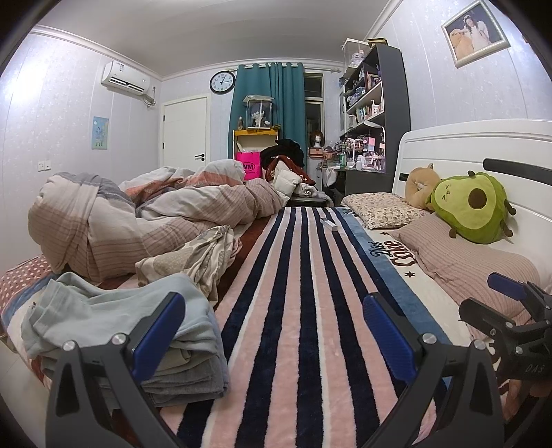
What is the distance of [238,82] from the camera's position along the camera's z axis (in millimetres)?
2636

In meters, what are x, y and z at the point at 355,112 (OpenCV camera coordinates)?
(1.008, -1.460, 2.169)

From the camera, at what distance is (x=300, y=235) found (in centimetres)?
90.4

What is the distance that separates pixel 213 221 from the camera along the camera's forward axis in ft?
2.645

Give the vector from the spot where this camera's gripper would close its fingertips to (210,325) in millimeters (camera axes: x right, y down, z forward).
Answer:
(-71, 73, 84)

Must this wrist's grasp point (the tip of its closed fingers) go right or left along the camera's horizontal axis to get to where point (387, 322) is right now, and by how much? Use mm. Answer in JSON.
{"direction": "right", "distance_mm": 52}

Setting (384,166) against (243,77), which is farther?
(243,77)

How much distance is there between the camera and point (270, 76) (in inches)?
101.35

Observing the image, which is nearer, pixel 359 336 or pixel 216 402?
pixel 216 402

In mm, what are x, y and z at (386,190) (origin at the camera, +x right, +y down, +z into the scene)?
(903, -330, 1498)

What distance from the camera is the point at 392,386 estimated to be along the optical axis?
0.672ft

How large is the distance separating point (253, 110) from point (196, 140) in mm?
1064

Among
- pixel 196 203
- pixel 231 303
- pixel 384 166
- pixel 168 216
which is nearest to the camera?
pixel 231 303

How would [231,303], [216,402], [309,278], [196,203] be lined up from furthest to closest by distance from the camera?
1. [196,203]
2. [309,278]
3. [231,303]
4. [216,402]

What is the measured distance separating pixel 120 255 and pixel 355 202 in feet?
4.208

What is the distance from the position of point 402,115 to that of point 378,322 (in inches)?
73.32

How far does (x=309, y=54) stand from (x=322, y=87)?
0.583 meters

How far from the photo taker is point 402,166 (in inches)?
51.75

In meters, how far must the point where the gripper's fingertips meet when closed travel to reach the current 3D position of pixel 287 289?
0.381

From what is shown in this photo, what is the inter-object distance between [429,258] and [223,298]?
61.1cm

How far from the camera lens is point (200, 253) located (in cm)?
46.2

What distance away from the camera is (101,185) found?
19.33 inches

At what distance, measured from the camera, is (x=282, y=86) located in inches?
102.85

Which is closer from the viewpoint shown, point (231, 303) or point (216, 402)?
point (216, 402)

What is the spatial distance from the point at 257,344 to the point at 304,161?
2.919m

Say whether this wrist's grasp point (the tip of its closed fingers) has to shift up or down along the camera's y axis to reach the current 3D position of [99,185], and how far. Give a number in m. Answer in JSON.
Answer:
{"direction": "up", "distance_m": 0.181}

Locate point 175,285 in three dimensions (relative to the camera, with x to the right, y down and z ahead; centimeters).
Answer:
(-13.9, 7.7, 26.8)
